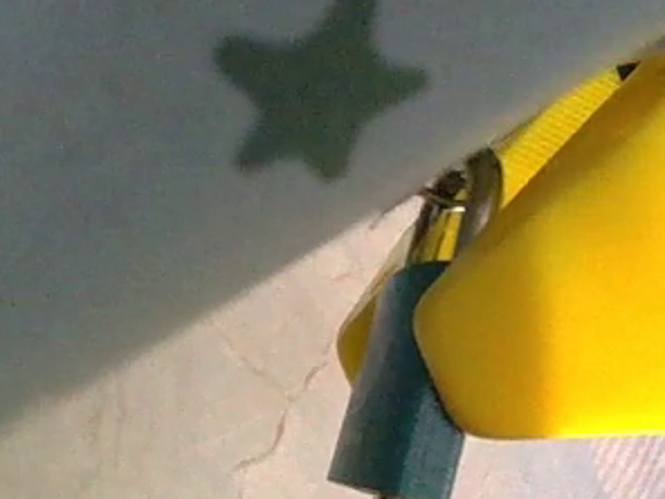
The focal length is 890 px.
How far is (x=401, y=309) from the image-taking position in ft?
0.306

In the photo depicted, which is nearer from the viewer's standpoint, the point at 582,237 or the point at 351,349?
the point at 582,237

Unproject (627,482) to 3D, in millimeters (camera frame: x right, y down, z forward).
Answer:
(157, 123, 462)

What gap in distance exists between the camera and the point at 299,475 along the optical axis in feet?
0.655

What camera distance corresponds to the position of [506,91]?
0.054m

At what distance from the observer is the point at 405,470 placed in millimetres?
89

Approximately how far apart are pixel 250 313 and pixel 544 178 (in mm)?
134

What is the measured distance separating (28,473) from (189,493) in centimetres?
3.8

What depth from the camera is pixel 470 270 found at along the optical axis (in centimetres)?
8.2

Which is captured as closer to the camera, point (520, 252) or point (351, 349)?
point (520, 252)

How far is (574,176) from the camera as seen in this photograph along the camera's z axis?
77 mm

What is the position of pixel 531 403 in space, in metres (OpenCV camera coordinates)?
(0.019, 0.014, 0.082)

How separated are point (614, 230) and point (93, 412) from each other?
0.106 metres

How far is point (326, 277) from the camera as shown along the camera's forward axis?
0.816ft

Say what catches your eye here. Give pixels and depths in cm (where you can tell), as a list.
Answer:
- pastel tin box (97, 3)
- small teal padlock (401, 419): 8.9 cm

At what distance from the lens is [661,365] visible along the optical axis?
3.00 inches
